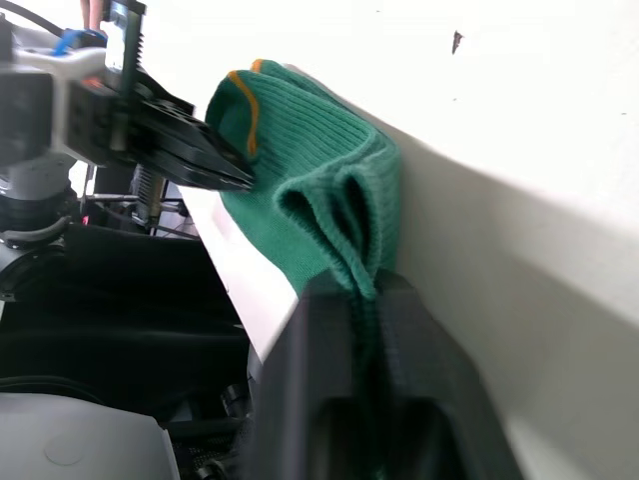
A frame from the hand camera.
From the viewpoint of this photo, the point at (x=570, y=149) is 8.7cm away.
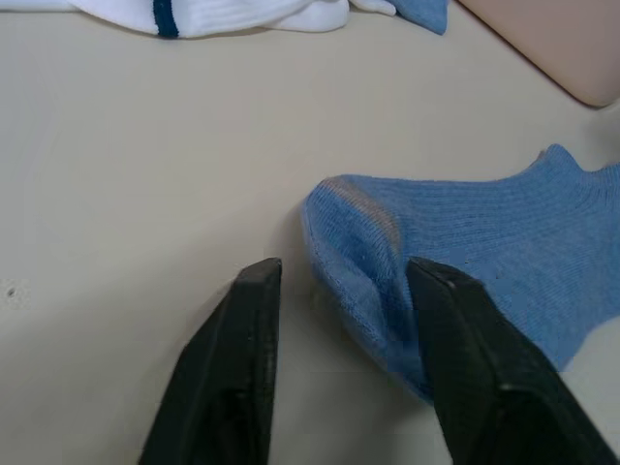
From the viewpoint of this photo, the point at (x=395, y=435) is 8.9cm away.
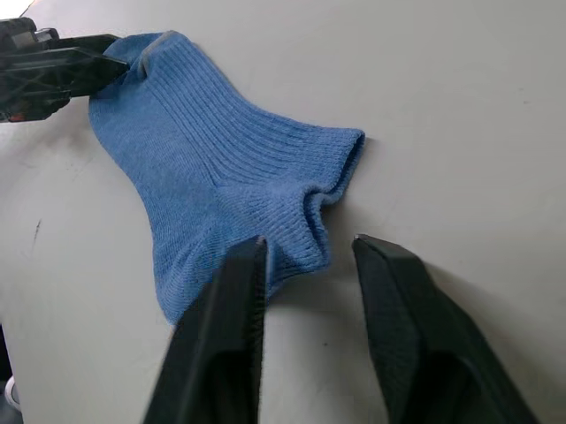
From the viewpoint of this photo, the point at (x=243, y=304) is 6.4cm away.
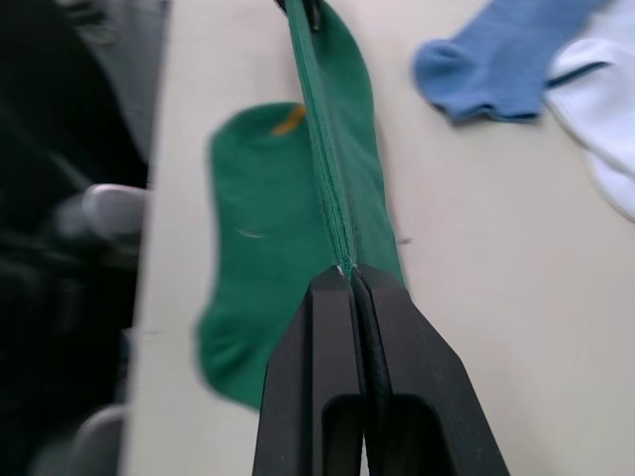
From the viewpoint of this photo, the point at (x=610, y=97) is 24.6cm away.
